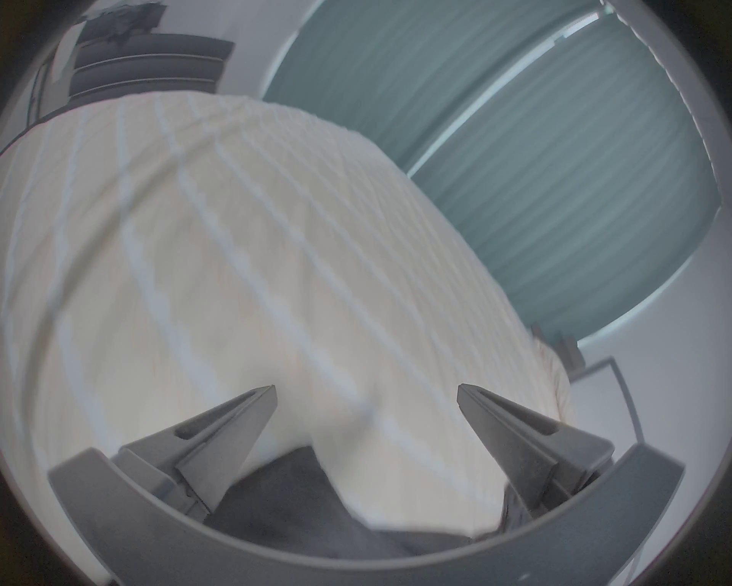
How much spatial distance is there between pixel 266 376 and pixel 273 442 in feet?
0.15

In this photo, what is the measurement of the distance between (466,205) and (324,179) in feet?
3.59

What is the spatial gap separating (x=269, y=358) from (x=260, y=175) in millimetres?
244

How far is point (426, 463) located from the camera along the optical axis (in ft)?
0.53

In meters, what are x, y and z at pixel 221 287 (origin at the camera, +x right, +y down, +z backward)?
(-0.115, -0.004, -0.136)

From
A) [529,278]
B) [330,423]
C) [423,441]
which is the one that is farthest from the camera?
[529,278]

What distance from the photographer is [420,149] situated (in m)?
1.04

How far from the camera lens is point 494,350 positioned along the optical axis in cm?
42.6

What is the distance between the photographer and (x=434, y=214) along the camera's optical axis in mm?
747

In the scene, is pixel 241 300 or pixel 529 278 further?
pixel 529 278

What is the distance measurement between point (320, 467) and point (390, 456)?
0.07m

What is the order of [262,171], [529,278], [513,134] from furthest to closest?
[529,278], [513,134], [262,171]

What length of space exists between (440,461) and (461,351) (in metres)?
0.19

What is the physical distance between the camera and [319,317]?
182mm

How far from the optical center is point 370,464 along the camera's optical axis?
133 mm

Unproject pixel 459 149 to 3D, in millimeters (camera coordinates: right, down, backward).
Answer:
(565, -851, -951)

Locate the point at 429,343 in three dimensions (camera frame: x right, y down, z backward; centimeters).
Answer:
(9.1, 7.3, -26.8)

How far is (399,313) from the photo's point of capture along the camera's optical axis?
261 millimetres

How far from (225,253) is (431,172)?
129.8cm

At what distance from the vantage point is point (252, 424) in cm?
7.1

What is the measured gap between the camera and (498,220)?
1.05 metres

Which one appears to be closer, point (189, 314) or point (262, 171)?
point (189, 314)

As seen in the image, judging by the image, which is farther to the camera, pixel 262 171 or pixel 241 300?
pixel 262 171
